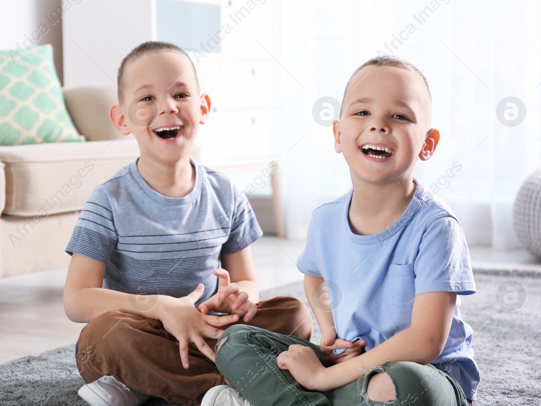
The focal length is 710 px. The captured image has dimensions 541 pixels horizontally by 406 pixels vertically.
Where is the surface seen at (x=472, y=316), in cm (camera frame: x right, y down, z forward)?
(47, 27, 169)

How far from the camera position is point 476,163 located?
109 inches

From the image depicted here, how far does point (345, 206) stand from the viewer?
40.7 inches

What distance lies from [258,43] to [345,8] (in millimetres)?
390

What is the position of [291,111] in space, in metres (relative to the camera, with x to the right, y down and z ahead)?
(0.09, -0.39, 3.04)

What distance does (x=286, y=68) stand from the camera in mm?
3037

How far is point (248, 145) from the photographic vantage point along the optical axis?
2931mm

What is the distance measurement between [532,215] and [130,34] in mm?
1656

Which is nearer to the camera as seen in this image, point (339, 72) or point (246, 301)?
point (246, 301)

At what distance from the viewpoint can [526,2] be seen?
2650 millimetres

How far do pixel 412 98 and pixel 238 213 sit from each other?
1.41 feet

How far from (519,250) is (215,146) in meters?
1.21

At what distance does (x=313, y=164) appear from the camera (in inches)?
119

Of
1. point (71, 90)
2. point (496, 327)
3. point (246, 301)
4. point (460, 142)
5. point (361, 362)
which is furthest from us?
point (460, 142)

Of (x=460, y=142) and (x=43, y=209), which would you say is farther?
(x=460, y=142)

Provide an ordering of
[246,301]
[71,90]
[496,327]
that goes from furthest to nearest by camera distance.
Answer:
[71,90] > [496,327] > [246,301]

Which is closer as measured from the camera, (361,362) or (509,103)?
(361,362)

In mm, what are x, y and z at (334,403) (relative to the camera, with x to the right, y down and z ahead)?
(84, 263, 943)

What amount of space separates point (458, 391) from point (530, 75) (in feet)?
6.58

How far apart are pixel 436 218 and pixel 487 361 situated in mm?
517

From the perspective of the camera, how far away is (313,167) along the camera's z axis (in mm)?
3030

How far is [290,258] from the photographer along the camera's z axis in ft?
8.49

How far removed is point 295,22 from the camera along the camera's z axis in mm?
2994
